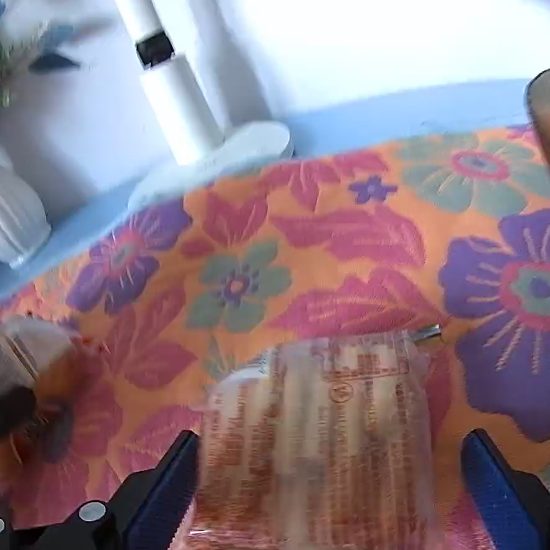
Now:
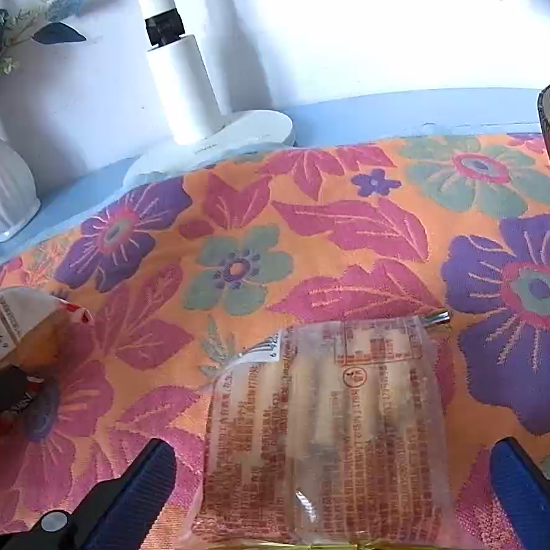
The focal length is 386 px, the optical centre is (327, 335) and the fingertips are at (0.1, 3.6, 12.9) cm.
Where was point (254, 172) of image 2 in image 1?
[251, 187]
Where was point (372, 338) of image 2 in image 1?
[360, 353]
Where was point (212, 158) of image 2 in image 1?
[211, 176]
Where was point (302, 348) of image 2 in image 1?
[291, 364]
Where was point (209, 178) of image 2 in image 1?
[208, 197]
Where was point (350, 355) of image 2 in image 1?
[337, 371]
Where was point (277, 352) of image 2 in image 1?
[266, 369]
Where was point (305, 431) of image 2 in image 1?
[292, 446]
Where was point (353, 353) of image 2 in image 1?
[340, 369]
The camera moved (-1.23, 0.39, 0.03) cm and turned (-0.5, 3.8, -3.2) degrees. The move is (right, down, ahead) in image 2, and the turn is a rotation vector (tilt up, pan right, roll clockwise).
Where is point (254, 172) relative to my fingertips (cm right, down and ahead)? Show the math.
In image 1: (251, 187)
Lens distortion: too large to triangulate
Estimated depth ≈ 23.4 cm
Right of the camera ≈ -4.8 cm
Down from the camera ≈ -10.7 cm
From the fingertips = (right, down, depth) - fingertips = (-4.8, -10.7, 23.4) - (0.1, 3.6, 12.9) = (-4.9, -14.3, 10.5) cm
Between the fingers? no
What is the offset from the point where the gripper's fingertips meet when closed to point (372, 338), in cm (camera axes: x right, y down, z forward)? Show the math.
In image 1: (360, 353)
Lens distortion: small
Corrected for the turn = (360, 353) rotated by (0.5, -3.8, 3.2) degrees = (333, 351)
Disparity in x = 333 - 372 = -39 px
Pixels from centre = 333 - 327 = 6 px
Depth = (focal length · move right - pixels from centre · move ahead) / disparity = (386 · (-1.23) - 6 · 0.03) / (-39) = (-474.78 - 0.18) / (-39) = -474.96 / (-39) = 12.2 cm
Right of the camera = (x - centre x) · depth / focal length = (372 - 327) · 12.2 / 386 = 1.4 cm
Down from the camera = (y - centre y) · depth / focal length = (338 - 335) · 12.2 / 386 = 0.1 cm
From the fingertips = (right, down, depth) - fingertips = (1.4, 0.1, 12.2) - (0.1, 3.6, 12.9) = (1.3, -3.5, -0.7) cm
Between the fingers? no
